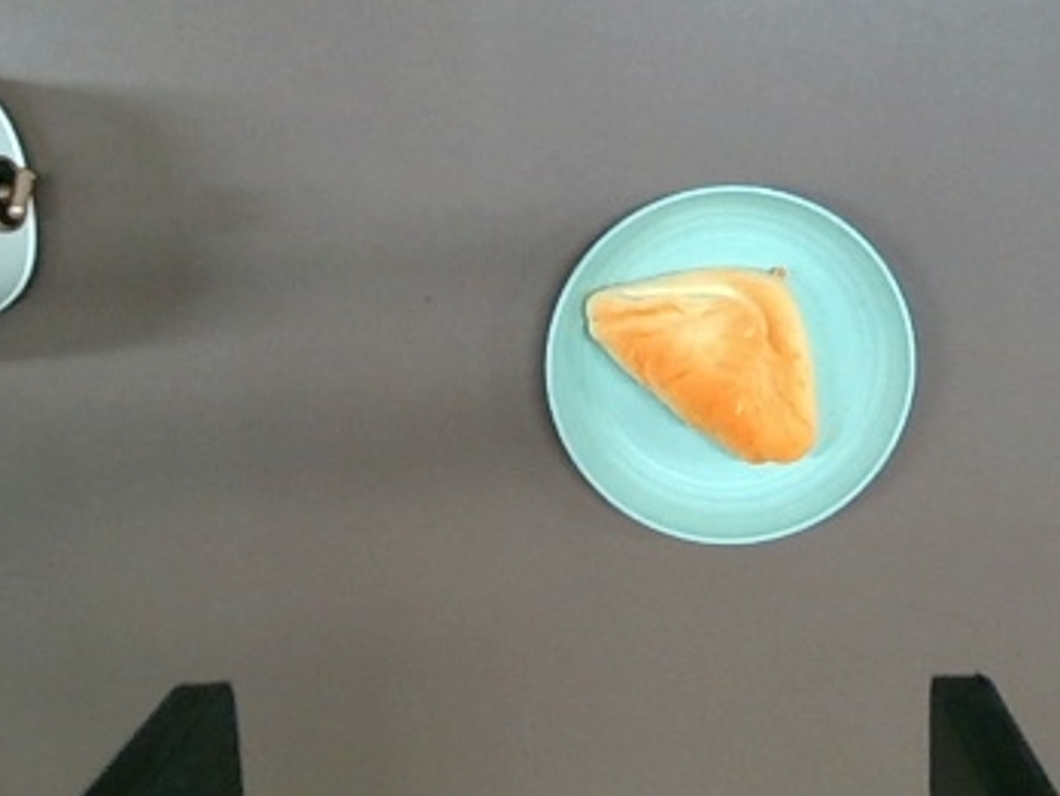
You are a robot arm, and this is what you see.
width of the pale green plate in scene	199 mm
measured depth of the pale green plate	654 mm
